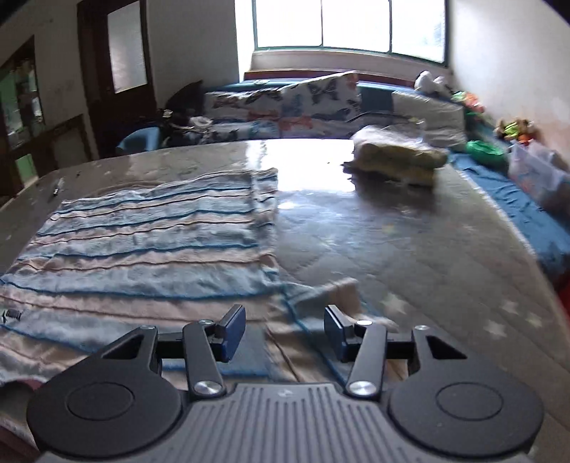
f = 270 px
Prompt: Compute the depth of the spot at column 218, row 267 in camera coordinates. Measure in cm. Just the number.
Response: 23.6

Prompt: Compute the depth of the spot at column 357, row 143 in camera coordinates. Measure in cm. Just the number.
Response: 39.9

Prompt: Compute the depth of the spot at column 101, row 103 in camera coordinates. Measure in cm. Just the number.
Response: 193.4

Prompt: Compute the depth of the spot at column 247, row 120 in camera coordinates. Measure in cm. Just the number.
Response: 168.0

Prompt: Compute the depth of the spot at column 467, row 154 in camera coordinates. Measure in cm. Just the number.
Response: 140.2

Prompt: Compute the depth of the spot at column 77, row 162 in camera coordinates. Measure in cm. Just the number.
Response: 214.4

